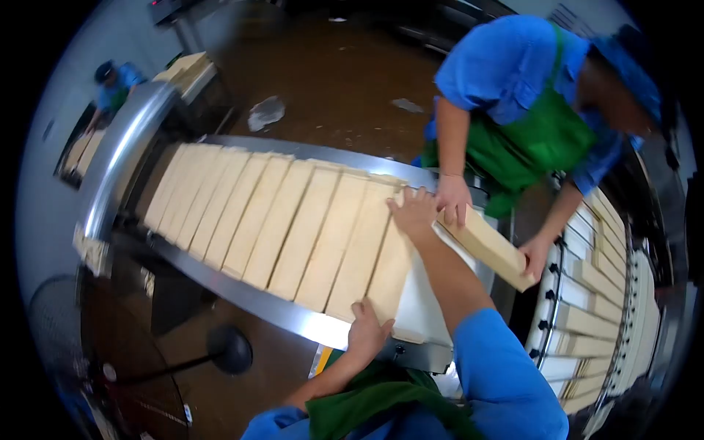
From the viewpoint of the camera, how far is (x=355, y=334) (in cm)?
42.7

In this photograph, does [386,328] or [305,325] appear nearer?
[386,328]

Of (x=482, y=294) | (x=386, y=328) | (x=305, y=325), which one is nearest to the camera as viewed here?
(x=482, y=294)

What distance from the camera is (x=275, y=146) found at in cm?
68.0

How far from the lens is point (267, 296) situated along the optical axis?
528mm

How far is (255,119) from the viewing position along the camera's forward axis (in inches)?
68.37

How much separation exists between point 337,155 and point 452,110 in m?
0.359

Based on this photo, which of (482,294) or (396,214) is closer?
(482,294)

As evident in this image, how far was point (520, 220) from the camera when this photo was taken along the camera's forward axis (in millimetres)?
1853

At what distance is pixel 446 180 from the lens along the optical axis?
538mm

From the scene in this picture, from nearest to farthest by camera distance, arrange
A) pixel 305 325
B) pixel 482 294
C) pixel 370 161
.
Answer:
pixel 482 294
pixel 305 325
pixel 370 161

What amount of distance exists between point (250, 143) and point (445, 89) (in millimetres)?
647

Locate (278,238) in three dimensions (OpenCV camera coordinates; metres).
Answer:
(-0.211, 0.023, 0.562)

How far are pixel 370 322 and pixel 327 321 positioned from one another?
11.9 cm

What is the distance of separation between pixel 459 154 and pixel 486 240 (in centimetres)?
22.8

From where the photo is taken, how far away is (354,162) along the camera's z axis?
62.7 cm

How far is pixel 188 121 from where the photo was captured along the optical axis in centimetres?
112.6

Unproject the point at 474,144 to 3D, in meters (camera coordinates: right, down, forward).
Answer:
(0.310, -0.228, 0.520)

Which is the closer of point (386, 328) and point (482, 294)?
point (482, 294)

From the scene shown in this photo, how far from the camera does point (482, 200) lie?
23.54 inches

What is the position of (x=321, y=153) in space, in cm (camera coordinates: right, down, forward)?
(-11.6, -23.0, 65.5)

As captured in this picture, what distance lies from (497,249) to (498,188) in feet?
1.002

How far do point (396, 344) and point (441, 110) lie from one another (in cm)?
57.5
